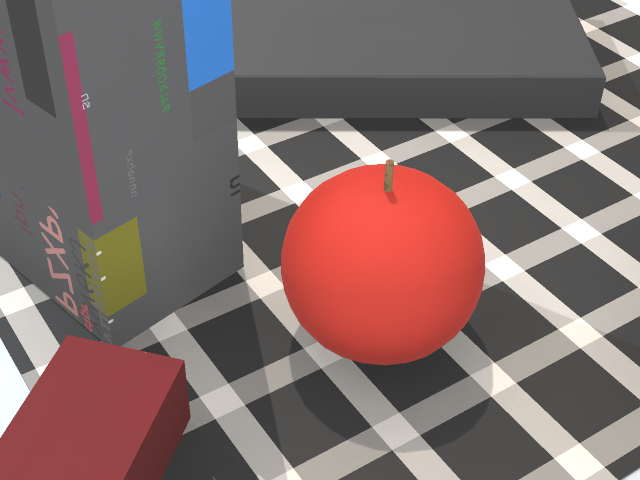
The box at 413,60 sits 42.3 cm from the camera.
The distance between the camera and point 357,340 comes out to 28.9 cm.
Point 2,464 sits 25.5 cm from the camera.
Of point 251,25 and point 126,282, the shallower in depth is point 126,282.
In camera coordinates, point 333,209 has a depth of 29.0 cm.
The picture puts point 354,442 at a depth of 29.4 cm.
